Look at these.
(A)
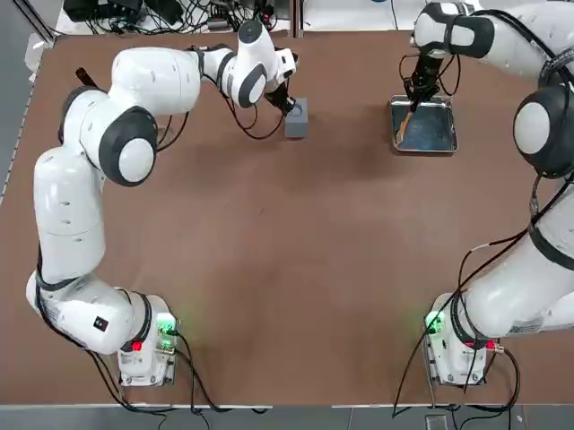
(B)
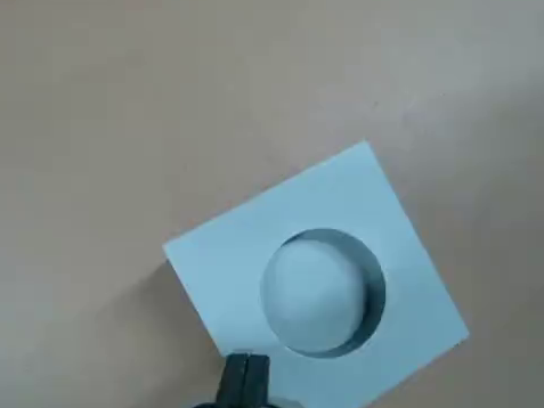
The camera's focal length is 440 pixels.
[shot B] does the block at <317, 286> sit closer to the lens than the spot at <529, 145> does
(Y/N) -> Y
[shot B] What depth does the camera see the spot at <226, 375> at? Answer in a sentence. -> The estimated depth of the spot at <226, 375> from the camera is 12.9 centimeters.
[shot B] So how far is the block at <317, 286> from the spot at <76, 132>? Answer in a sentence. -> In the real scene, the block at <317, 286> and the spot at <76, 132> are separated by 15.4 centimeters, point to point.
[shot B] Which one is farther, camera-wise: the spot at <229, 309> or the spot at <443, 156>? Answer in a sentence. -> Between the spot at <229, 309> and the spot at <443, 156>, the object deeper in the scene is the spot at <443, 156>.
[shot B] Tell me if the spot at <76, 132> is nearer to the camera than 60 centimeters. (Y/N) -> Y
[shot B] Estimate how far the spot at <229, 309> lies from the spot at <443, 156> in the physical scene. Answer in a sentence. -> The spot at <443, 156> and the spot at <229, 309> sit about 17.6 centimeters from each other.
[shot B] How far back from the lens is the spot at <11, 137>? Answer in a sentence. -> The camera depth at the spot at <11, 137> is 23.4 centimeters.
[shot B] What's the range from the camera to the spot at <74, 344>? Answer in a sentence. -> Along the camera's viewing axis, the spot at <74, 344> is 22.4 centimeters out.
